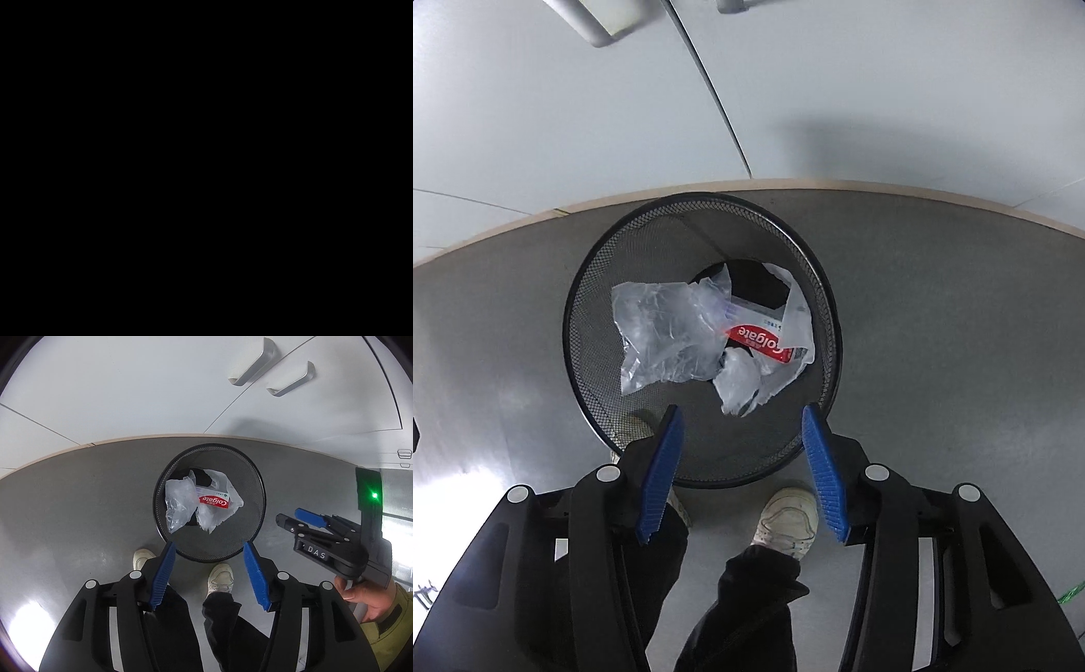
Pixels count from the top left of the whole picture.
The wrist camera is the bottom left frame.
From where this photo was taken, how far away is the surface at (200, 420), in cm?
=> 35.5 cm
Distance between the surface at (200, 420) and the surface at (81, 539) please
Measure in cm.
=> 57.0 cm
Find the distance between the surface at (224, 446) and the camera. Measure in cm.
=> 32.3 cm
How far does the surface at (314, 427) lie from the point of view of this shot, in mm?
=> 345 mm
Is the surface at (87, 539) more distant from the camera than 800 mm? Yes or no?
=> No
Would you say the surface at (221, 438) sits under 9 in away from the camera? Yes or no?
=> No
